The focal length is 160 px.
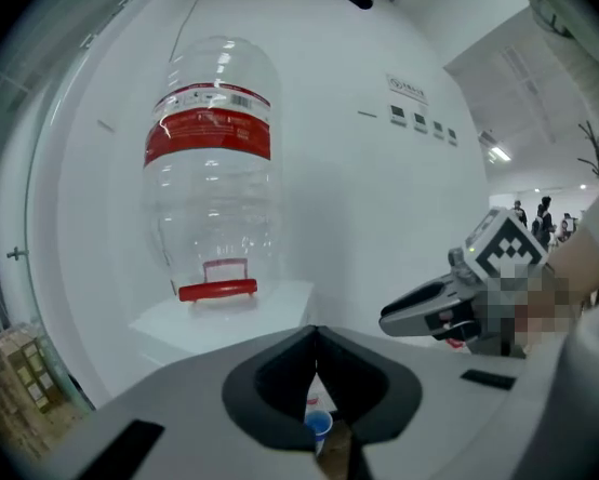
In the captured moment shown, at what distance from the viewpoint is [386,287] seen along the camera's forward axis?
0.567 metres

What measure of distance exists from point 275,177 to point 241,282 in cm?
37.0

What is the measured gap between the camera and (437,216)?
1.937 ft

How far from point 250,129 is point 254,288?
216mm

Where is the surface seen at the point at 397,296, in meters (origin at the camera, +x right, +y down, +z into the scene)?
(0.399, 0.231, 0.578)

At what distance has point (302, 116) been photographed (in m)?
0.489

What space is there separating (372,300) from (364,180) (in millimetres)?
445

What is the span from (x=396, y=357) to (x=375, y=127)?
2.387 feet

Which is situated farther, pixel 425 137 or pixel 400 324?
pixel 425 137

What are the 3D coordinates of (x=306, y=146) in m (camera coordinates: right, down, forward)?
(0.020, -0.308, 0.497)

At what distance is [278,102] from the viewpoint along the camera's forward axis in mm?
473

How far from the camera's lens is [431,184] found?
0.579 m

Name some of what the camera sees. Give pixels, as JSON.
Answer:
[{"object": "cup", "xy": [319, 425]}]

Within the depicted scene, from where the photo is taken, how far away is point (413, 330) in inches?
5.66

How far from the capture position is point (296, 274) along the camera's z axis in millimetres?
512

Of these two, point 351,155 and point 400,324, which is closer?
point 400,324

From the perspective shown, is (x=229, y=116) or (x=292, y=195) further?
(x=292, y=195)

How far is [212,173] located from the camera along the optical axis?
17.5cm
